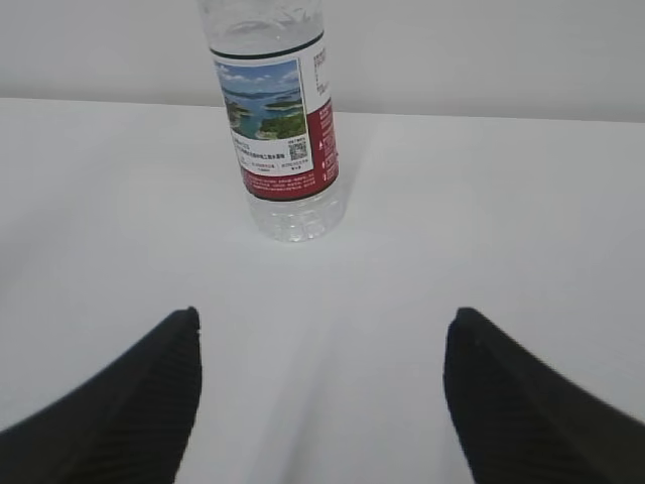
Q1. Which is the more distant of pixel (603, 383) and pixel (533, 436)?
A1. The more distant is pixel (603, 383).

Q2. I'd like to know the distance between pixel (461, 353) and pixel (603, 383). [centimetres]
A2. About 15.5 cm.

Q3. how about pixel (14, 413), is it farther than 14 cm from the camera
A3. yes

